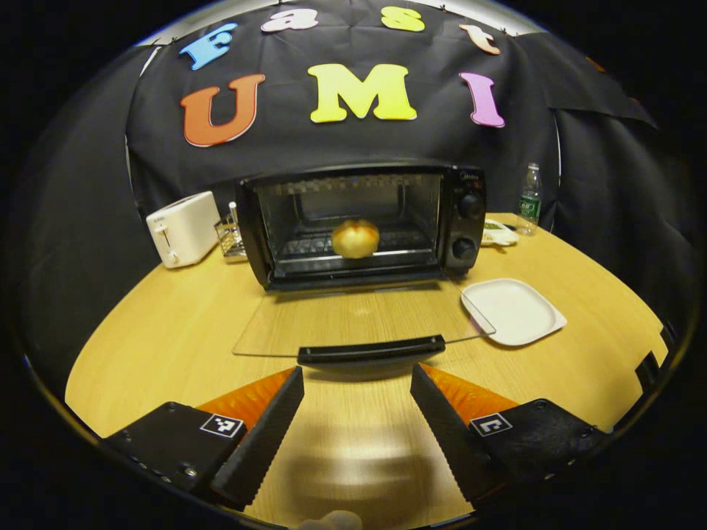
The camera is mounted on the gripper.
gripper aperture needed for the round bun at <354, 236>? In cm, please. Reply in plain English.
Edge to edge, the round bun at <354, 236> spans 6.4cm.

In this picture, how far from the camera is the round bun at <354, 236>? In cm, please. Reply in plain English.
The round bun at <354, 236> is at a depth of 30.8cm.

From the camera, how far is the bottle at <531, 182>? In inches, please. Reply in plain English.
The bottle at <531, 182> is at a depth of 16.9in.

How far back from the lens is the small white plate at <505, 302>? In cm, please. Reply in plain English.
The small white plate at <505, 302> sits 28.0cm from the camera.

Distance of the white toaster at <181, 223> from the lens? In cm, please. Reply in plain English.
Along the camera's viewing axis, the white toaster at <181, 223> is 39.3cm out.

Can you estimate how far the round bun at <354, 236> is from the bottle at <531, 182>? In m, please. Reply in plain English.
Going straight from the bottle at <531, 182> to the round bun at <354, 236> covers 0.489m.

